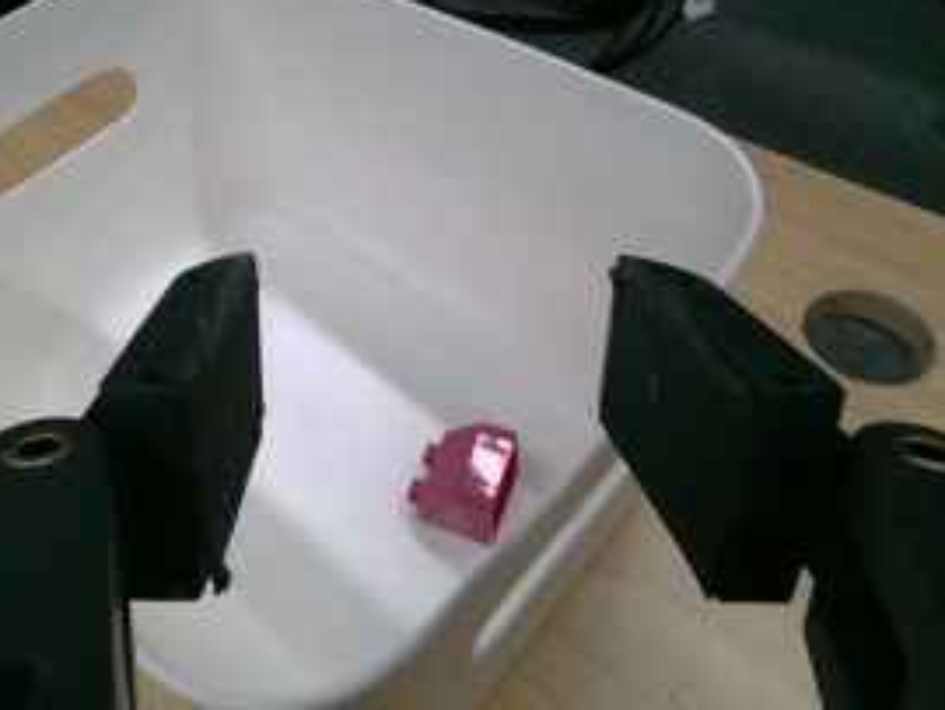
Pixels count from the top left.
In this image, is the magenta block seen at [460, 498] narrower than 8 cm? Yes.
